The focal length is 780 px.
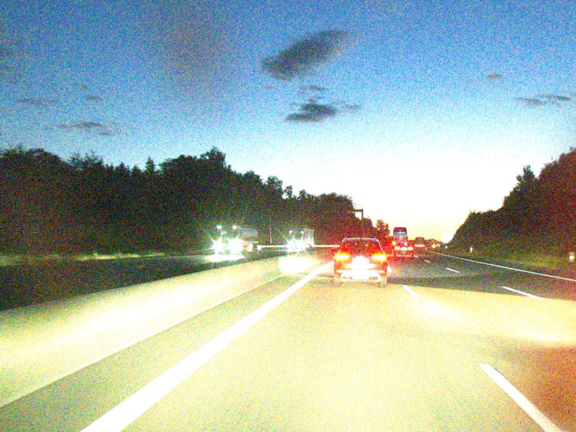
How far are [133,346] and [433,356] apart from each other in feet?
13.8

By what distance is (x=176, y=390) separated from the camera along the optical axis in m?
7.96

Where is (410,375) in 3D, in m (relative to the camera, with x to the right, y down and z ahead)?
(1.42, 1.76, 8.85)

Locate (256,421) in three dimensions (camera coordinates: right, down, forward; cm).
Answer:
(-27, 167, 661)

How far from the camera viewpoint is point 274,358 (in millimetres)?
10073

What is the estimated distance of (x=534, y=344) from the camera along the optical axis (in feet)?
38.1

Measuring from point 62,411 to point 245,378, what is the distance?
2221mm

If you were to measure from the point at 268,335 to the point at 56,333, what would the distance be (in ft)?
14.6

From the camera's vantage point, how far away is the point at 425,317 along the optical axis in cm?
1577

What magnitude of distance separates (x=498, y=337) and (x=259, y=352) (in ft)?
13.8

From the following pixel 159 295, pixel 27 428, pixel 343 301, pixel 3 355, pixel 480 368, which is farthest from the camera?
pixel 343 301

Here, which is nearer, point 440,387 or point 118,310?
point 440,387

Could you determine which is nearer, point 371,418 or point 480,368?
point 371,418

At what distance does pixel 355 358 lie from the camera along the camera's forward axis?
10.1 meters

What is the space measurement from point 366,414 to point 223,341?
5.23 meters

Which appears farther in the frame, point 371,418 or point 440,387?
point 440,387

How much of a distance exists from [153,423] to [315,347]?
4773 mm

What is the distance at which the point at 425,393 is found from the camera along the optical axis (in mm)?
7867

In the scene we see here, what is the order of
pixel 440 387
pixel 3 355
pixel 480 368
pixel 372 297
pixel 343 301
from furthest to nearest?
pixel 372 297
pixel 343 301
pixel 480 368
pixel 440 387
pixel 3 355

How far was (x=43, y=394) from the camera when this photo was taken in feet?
25.4

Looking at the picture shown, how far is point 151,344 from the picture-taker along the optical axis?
11.3 m

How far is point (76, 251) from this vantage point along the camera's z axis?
72.2m

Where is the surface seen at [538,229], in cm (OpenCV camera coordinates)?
(2522, 123, 7624)
